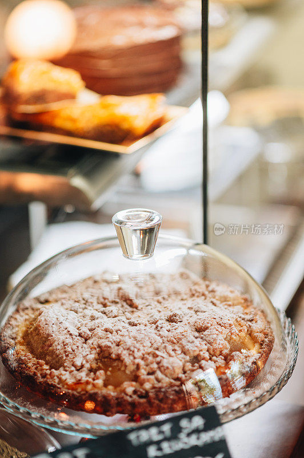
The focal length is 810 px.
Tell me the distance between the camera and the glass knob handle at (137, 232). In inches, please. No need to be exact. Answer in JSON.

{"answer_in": 28}

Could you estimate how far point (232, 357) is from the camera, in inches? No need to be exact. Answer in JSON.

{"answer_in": 28}

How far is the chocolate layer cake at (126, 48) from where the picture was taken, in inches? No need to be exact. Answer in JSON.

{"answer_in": 47}

